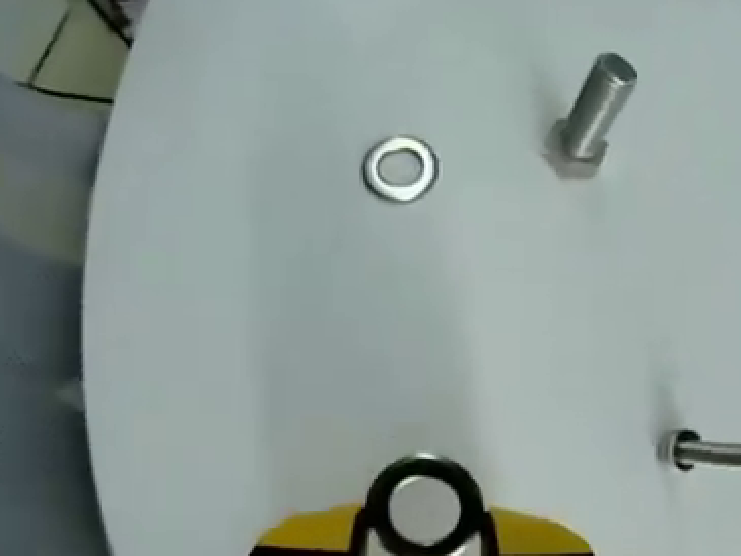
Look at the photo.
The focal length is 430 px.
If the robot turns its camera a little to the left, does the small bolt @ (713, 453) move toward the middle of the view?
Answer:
No.
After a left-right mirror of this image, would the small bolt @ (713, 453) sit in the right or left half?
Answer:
Left.
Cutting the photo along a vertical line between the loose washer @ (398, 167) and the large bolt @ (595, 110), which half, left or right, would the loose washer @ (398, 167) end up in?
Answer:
Left.
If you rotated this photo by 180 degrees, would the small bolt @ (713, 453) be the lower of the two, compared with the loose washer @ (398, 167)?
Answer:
No.
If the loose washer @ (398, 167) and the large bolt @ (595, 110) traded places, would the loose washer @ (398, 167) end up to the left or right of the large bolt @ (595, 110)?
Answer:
Right.
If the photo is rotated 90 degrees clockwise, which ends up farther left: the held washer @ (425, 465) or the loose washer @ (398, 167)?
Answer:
The held washer.
